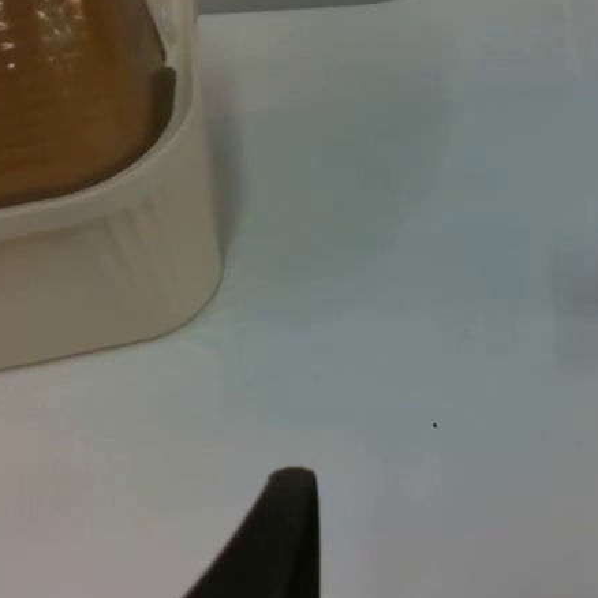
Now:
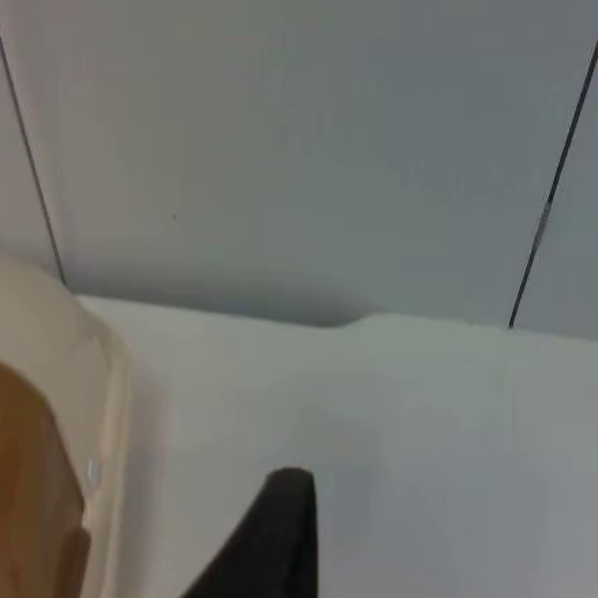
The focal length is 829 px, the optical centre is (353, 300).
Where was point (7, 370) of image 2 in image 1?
out of view
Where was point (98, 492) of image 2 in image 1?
[175, 47]
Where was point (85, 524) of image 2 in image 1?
[168, 65]
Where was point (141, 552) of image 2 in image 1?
[236, 183]
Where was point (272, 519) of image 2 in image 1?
on the gripper
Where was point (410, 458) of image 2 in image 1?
[479, 81]
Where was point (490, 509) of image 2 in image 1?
[565, 103]
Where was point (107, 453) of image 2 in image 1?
[178, 21]
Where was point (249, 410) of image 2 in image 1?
[317, 74]
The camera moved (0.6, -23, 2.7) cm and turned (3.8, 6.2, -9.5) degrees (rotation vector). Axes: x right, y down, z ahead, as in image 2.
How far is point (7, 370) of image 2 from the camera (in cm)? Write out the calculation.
Match in image 1: out of view, so can't triangulate
Depth: about 36.9 cm
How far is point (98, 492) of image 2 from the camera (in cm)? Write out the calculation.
Match in image 1: (175, 47)
Lens distortion: small
Corrected for the turn = (175, 47) rotated by (-3.8, -6.2, 9.5) degrees = (124, 67)
Parallax in y = 67 - 492 = -425 px
Pixels from centre = 67 - 300 = -233 px
Depth = (focal length * move down - pixels from centre * move ahead) / parallax = (829 * (-23) - (-233) * 2.7) / (-425) = (-19067 - (-629.1)) / (-425) = -18437.9 / (-425) = 43.4 cm
